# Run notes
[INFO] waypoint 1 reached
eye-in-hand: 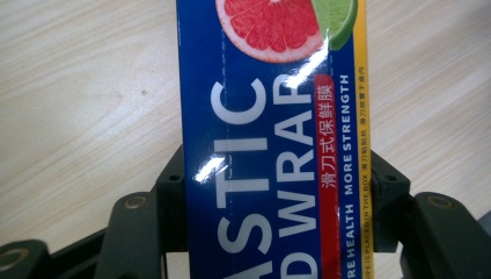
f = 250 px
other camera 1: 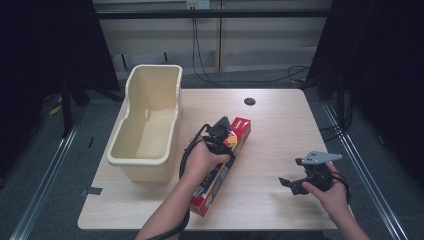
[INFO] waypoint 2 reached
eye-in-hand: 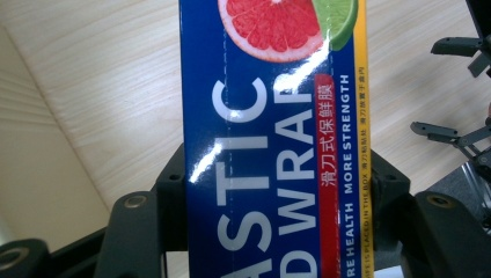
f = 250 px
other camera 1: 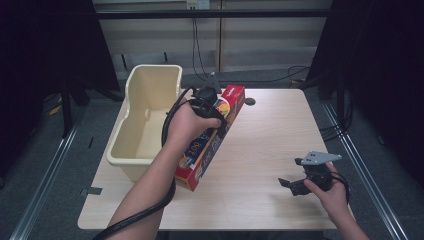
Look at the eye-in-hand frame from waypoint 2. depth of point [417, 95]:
35 centimeters
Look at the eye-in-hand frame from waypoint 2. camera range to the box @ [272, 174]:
7 centimeters
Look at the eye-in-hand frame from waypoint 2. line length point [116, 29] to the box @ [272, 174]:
27 centimeters
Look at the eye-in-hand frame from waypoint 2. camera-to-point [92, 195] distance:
24 centimeters
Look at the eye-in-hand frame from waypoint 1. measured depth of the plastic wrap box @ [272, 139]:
7 centimeters
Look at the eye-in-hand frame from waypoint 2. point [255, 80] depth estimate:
7 centimeters
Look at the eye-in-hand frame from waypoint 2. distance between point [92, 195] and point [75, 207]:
4 centimeters
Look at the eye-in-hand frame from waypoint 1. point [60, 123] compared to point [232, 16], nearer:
Point [232, 16]
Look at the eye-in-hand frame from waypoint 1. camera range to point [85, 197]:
16 centimeters
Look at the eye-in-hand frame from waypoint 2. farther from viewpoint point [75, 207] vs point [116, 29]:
Point [116, 29]
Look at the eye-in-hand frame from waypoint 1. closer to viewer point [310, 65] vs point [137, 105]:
Point [310, 65]
